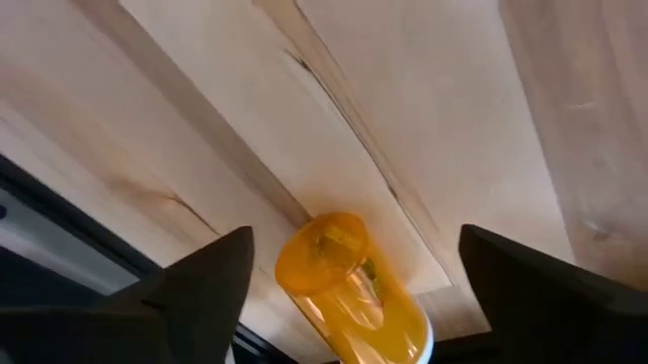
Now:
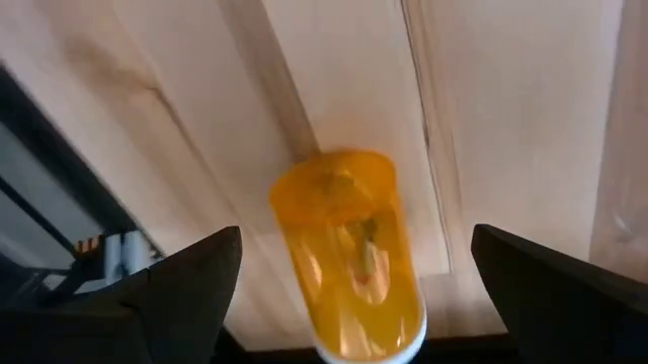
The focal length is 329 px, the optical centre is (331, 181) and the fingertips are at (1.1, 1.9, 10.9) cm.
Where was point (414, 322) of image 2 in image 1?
[419, 333]
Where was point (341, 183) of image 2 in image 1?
[331, 244]
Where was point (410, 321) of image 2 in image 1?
[415, 333]
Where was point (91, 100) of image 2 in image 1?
[134, 214]
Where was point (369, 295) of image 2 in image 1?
[369, 323]
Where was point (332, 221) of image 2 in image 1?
[327, 281]
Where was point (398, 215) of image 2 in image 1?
[378, 260]
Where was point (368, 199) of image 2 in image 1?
[354, 252]
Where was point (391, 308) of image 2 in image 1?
[392, 328]
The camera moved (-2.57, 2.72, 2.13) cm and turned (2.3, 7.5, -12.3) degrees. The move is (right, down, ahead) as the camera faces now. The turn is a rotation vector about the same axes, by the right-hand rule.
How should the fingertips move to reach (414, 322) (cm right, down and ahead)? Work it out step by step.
In image 1: (419, 333)
Lens distortion: small
Corrected for the turn = (419, 333) rotated by (-2.3, -7.5, 12.3) degrees = (340, 357)
Shift in x = 340 - 414 = -74 px
Pixels from centre = 340 - 331 = 9 px
Depth = (focal length · move right - pixels from centre · move ahead) / shift = (329 · (-2.57) - 9 · 2.13) / (-74) = (-845.53 - 19.17) / (-74) = -864.7 / (-74) = 11.7 cm
Right of the camera = (x - centre x) · depth / focal length = (414 - 331) · 11.7 / 329 = 3.0 cm
Down from the camera = (y - centre y) · depth / focal length = (322 - 181) · 11.7 / 329 = 5.0 cm
From the fingertips = (right, down, depth) - fingertips = (3.0, 5.0, 11.7) - (1.1, 1.9, 10.9) = (1.9, 3.1, 0.8) cm
Would the fingertips close on that exact spot? no
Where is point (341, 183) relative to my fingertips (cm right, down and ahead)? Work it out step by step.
In image 1: (331, 244)
Lens distortion: small
Corrected for the turn = (331, 244) rotated by (-2.3, -7.5, 12.3) degrees = (273, 252)
Shift in y = 252 - 183 = 69 px
Pixels from centre = 252 - 181 = 71 px
Depth = (focal length · move down - pixels from centre · move ahead) / shift = (329 · 2.72 - 71 · 2.13) / 69 = (894.88 - 151.23) / 69 = 743.65 / 69 = 10.8 cm
Right of the camera = (x - centre x) · depth / focal length = (341 - 331) · 10.8 / 329 = 0.3 cm
Down from the camera = (y - centre y) · depth / focal length = (183 - 181) · 10.8 / 329 = 0.1 cm
From the fingertips = (right, down, depth) - fingertips = (0.3, 0.1, 10.8) - (1.1, 1.9, 10.9) = (-0.8, -1.8, -0.1) cm
Would the fingertips close on that exact spot? maybe
